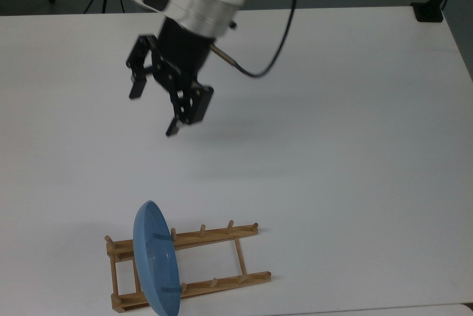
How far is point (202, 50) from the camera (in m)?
0.513
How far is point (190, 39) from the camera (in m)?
0.497
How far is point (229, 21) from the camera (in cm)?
49.8
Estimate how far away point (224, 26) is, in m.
0.495
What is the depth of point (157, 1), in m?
0.469
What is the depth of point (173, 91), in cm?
55.3
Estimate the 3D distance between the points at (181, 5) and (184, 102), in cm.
14.2
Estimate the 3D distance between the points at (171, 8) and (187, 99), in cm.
13.9
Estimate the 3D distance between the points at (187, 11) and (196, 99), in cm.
11.8
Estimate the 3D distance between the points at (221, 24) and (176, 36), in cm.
5.8
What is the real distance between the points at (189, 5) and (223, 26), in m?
0.053
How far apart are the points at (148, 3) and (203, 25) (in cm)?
7.1
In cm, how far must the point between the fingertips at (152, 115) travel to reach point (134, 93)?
4.5
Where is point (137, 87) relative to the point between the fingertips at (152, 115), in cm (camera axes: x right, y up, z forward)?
-2.2, 4.4, -0.2
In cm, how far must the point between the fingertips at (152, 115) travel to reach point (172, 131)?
5.2
